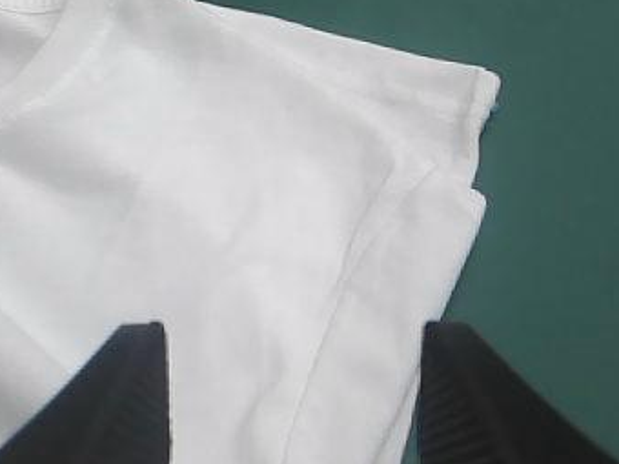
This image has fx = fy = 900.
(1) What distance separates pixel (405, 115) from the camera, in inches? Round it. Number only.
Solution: 16
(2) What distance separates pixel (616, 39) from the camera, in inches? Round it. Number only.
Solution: 16
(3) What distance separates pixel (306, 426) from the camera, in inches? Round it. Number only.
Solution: 13
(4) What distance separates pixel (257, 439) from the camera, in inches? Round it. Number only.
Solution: 13
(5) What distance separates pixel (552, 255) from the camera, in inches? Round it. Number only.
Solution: 15
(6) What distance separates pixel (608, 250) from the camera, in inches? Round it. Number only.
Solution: 15
